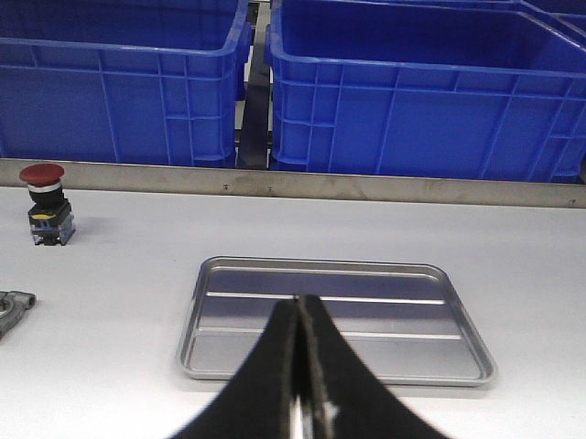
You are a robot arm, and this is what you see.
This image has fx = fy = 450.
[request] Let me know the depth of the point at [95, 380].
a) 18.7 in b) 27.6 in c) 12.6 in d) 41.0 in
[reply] c
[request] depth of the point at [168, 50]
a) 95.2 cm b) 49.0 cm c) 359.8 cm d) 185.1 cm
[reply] b
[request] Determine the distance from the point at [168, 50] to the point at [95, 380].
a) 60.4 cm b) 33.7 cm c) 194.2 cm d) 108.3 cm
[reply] b
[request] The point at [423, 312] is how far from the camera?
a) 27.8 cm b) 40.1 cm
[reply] b
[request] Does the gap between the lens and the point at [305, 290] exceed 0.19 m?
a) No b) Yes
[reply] b
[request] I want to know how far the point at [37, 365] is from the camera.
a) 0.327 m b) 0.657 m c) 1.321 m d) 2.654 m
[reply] a
